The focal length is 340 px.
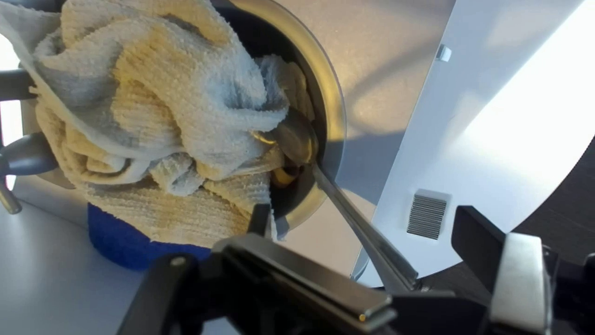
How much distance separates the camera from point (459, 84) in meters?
0.57

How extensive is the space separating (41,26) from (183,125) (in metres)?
0.10

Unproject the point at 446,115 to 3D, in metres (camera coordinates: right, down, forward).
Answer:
(0.255, -0.094, 0.592)

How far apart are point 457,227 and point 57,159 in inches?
9.48

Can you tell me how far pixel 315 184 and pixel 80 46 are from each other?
0.14 m

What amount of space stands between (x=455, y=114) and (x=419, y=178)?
13.2cm

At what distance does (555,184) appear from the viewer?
62.7 centimetres

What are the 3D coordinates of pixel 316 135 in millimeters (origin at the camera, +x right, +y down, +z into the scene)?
(11, -21, 217)

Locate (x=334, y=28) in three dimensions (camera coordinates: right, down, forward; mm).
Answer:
(19, -76, 184)

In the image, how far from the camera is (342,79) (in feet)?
0.63

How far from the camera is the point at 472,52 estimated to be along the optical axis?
54.6 cm

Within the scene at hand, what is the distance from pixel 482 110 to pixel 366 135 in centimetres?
47.2

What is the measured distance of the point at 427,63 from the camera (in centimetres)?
17.7

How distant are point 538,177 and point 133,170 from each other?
0.68 m

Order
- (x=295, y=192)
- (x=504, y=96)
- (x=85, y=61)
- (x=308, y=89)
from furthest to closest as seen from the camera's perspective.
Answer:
(x=504, y=96) > (x=295, y=192) > (x=308, y=89) > (x=85, y=61)

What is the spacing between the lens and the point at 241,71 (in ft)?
0.59

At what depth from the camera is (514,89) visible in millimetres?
554

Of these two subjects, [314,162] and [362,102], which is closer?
[362,102]

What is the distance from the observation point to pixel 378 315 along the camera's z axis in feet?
0.23

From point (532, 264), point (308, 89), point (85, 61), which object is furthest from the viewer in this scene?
point (308, 89)

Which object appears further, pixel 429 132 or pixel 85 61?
pixel 429 132

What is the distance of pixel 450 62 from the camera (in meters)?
0.56

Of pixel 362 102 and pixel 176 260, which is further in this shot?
pixel 362 102
